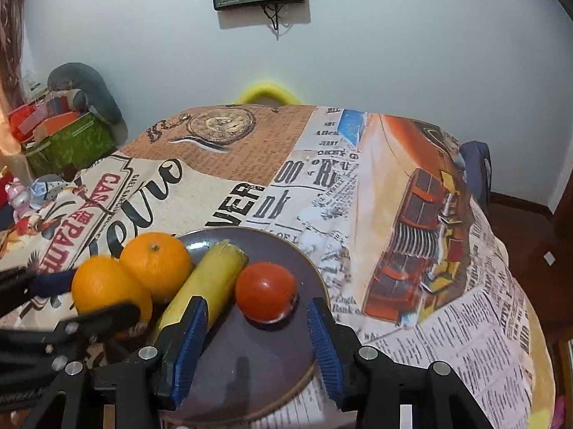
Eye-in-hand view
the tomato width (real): 4.7 cm.
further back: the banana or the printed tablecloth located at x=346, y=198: The printed tablecloth.
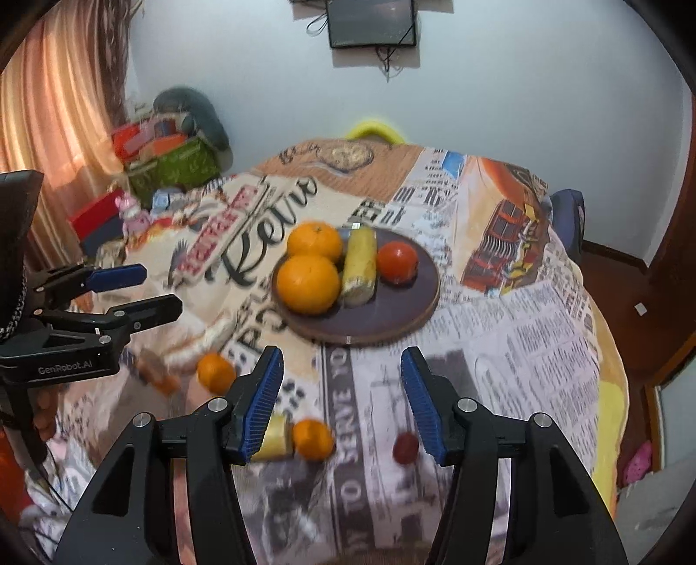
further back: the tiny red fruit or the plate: The plate.
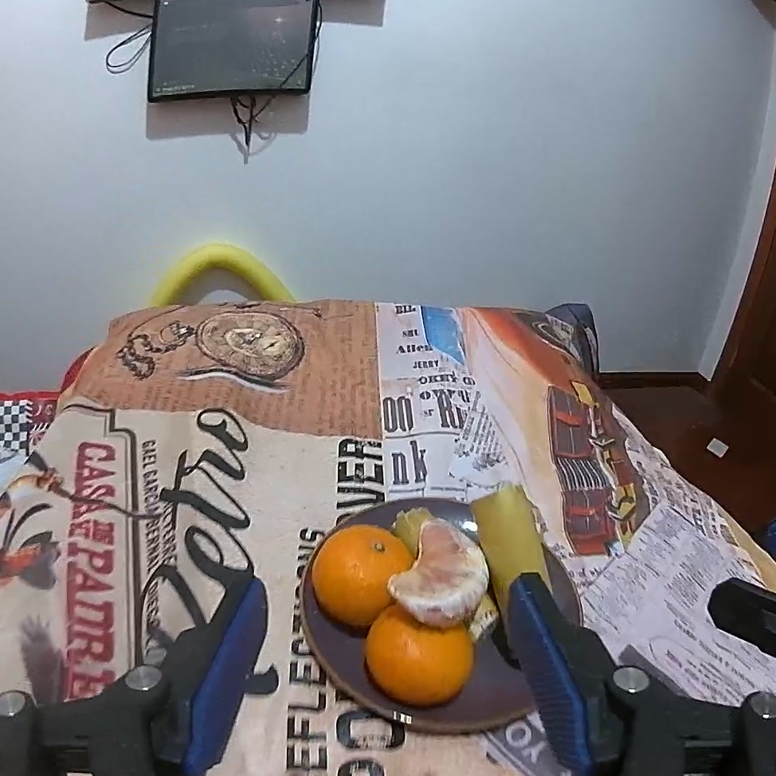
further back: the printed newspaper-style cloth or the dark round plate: The printed newspaper-style cloth.
